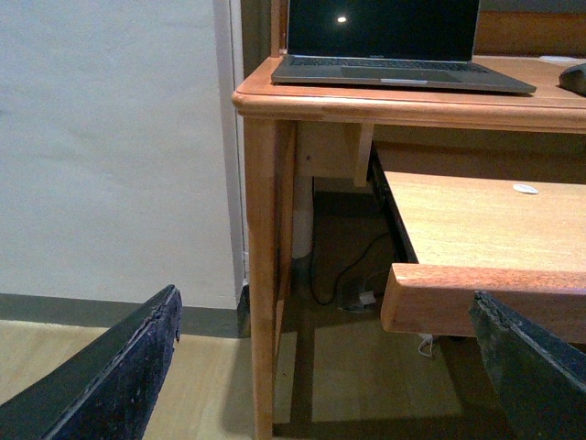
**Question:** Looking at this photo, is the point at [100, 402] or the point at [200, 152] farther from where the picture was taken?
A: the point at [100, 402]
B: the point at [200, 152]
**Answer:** B

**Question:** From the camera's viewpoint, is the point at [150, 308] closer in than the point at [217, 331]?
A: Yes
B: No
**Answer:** A

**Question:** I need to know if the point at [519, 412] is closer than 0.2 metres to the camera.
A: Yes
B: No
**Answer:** A

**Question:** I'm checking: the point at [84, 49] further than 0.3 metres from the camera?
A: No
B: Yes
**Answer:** B

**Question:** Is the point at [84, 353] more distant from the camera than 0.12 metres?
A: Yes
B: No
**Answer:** B

